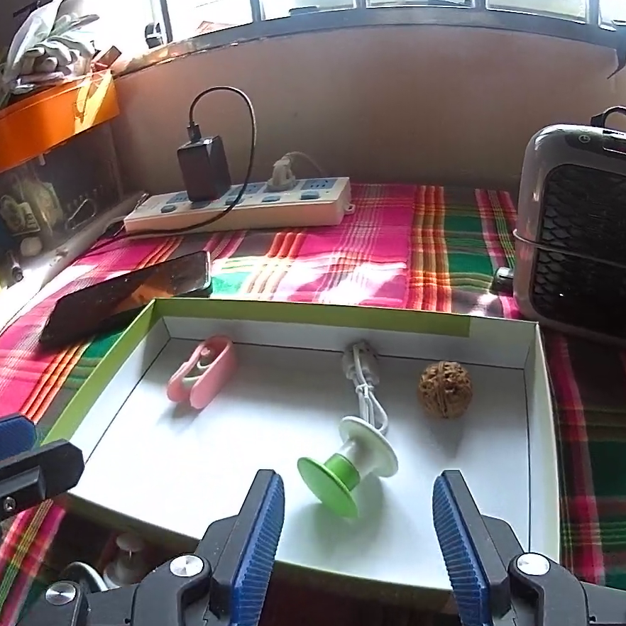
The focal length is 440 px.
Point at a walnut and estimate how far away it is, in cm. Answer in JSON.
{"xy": [445, 390], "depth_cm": 20.9}
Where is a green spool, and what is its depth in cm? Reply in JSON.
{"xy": [348, 475], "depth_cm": 17.7}
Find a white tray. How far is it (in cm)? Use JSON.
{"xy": [543, 407], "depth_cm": 18.8}
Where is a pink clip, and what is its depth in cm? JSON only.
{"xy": [202, 373], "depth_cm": 24.7}
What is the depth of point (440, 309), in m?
0.295
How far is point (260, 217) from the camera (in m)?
0.408
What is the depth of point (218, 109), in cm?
49.9
